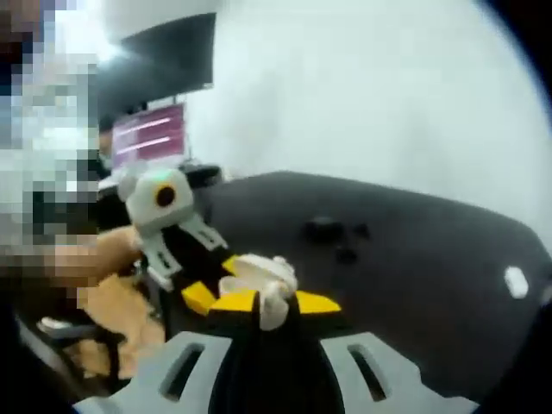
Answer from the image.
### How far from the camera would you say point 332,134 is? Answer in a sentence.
It's 66.3 cm away.

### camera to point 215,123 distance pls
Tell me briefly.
124.3 cm.

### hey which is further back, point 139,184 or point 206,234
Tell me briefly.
Farther: point 206,234

